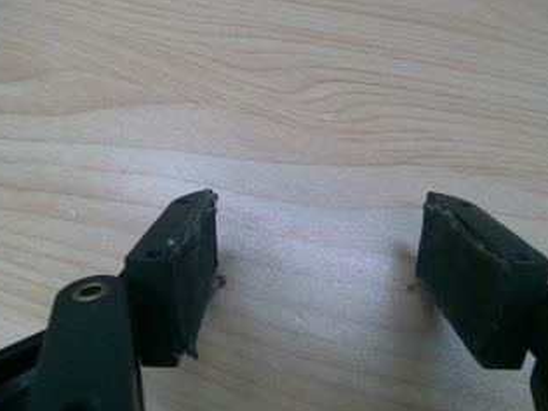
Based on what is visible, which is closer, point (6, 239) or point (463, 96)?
point (6, 239)

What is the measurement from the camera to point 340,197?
0.386ft

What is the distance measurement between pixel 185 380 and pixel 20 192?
8.0 cm

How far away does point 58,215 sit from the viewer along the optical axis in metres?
0.117

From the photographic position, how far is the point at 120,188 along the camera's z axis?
121mm

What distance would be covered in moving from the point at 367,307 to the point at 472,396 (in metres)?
0.032

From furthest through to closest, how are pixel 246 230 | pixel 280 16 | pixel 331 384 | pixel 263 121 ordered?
pixel 280 16 → pixel 263 121 → pixel 246 230 → pixel 331 384

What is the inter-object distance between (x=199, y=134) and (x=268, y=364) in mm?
78

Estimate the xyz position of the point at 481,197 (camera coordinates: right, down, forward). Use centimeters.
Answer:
(6.6, -0.3, 11.7)

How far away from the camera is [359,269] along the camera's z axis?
0.349 feet

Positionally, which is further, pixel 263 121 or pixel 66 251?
pixel 263 121

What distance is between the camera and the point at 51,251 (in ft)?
0.364

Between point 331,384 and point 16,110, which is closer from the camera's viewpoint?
point 331,384

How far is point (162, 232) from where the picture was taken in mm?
73

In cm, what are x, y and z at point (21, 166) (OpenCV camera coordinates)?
(-8.2, -1.3, 12.6)

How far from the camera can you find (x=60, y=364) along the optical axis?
50mm

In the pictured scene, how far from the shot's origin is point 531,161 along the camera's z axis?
0.406 feet

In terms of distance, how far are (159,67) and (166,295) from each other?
0.362 ft

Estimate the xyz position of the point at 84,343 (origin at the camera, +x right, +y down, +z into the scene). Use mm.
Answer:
(-26, 19, 53)

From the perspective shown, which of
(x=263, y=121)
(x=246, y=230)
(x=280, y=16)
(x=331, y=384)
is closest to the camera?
(x=331, y=384)

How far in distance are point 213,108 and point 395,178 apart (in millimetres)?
68

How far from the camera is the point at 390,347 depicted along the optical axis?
0.096 m

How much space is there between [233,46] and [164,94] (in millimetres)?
36
